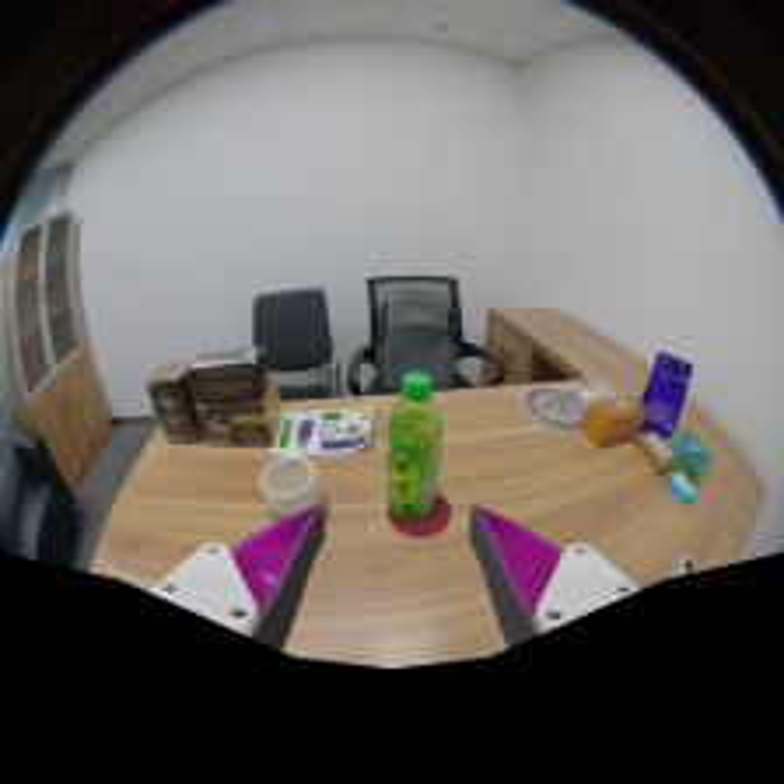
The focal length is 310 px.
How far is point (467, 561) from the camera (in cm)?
32.8
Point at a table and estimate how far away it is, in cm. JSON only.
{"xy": [526, 474], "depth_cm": 45.7}
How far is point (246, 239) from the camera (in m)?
1.377
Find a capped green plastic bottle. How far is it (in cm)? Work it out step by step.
Location: (418, 446)
Opposite edges: (390, 446), (439, 446)
Size in the image = 439 − 390 = 49 px
Real size ≈ 5.5 cm
Distance = focal length × real size / size in the image = 310 × 5.5 / 49 = 34.8 cm
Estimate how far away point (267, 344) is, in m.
1.370
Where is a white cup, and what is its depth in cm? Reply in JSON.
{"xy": [288, 484], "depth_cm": 40.0}
